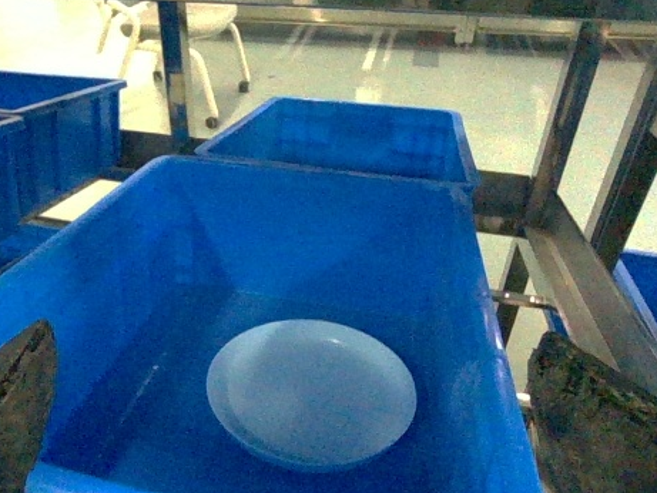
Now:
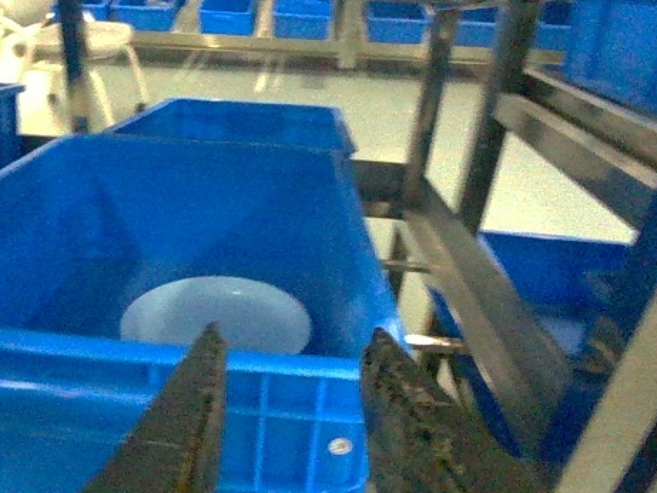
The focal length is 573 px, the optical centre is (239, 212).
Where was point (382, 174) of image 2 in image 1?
[504, 187]
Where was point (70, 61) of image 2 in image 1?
[169, 64]
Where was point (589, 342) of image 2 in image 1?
out of view
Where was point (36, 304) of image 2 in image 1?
[122, 340]
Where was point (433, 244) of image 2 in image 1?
[560, 274]
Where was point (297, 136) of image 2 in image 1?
[407, 141]
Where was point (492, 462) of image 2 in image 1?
on the gripper
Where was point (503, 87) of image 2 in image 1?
out of view
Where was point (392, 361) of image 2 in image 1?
on the gripper
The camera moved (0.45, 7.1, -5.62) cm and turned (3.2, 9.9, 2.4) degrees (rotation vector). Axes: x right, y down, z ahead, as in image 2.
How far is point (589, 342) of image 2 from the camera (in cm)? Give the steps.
Match in image 1: out of view, so can't triangulate
Depth ≈ 41.3 cm
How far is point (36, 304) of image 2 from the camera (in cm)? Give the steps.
Match in image 1: (122, 340)
Lens distortion: small
Without the rotation = (122, 340) rotated by (-3.2, -9.9, -2.4) degrees = (18, 389)
Shift in y = 389 - 304 = 85 px
Pixels from centre = 389 - 212 = 177 px
Depth = (focal length × move down - pixels from centre × move ahead) / shift = (573 × 7.1 - 177 × (-5.62)) / 85 = (4068.3 - (-994.74)) / 85 = 5063.04 / 85 = 59.6 cm
